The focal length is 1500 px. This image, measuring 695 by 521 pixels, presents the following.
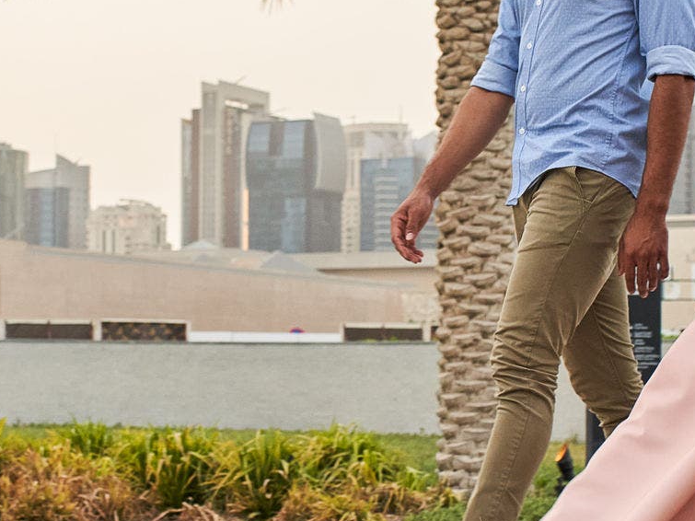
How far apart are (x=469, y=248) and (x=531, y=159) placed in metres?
6.45

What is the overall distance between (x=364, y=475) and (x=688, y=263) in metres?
72.7

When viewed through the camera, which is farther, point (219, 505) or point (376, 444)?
point (376, 444)

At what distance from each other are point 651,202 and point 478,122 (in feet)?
1.79

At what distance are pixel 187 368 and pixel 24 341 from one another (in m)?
2.87

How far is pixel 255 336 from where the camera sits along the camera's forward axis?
29221mm

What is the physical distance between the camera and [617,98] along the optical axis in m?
3.26

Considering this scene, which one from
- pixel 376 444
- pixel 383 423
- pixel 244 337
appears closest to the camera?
pixel 376 444

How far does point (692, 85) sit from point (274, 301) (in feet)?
189

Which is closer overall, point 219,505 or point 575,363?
point 575,363

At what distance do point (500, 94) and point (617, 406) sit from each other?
0.78 m

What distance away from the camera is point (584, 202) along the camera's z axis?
3196 millimetres

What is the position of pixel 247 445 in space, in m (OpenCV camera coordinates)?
(-0.61, 1.12, 9.08)

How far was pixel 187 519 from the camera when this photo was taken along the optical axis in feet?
26.5

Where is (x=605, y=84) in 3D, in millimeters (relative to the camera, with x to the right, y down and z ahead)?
(550, -377, 3260)

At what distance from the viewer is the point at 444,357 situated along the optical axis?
9742 mm

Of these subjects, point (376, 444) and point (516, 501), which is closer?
point (516, 501)

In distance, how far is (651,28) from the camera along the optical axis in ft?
10.6

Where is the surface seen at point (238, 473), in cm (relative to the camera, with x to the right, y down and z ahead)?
(-61, 120, 842)

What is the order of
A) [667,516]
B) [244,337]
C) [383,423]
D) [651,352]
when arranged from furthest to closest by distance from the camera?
[244,337] > [383,423] > [651,352] > [667,516]

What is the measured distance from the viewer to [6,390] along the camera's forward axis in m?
23.1

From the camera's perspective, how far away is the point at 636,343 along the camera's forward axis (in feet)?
27.3

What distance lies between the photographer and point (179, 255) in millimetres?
74544
